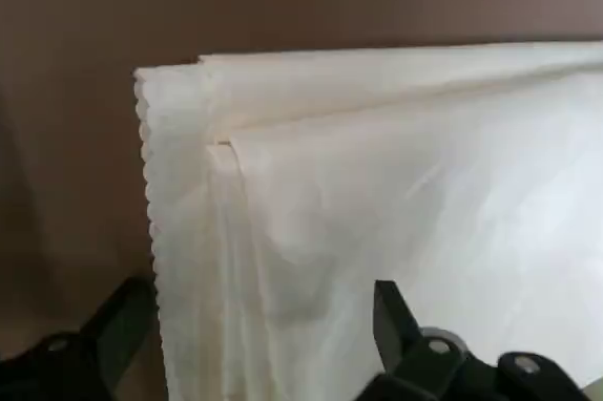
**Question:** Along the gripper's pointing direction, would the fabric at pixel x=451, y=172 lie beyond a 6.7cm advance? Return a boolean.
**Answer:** false

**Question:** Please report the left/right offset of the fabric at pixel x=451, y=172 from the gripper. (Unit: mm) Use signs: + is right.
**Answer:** 84

